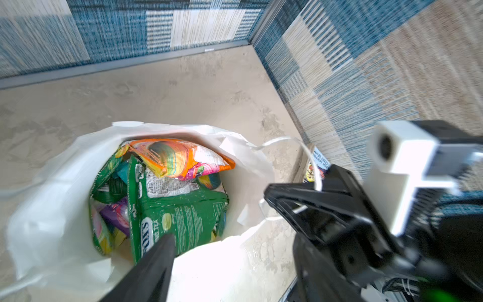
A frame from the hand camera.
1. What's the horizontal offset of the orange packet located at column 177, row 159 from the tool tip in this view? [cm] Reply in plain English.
Probably 6.6 centimeters left.
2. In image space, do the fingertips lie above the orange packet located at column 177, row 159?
No.
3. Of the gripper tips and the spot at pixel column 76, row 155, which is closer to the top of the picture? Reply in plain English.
The spot at pixel column 76, row 155 is nearer the top of the picture than the gripper tips.
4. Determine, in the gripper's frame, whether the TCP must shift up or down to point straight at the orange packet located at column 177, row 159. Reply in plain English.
The gripper should go down.
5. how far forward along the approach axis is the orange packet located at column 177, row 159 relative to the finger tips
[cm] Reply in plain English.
It's 12.3 centimeters.
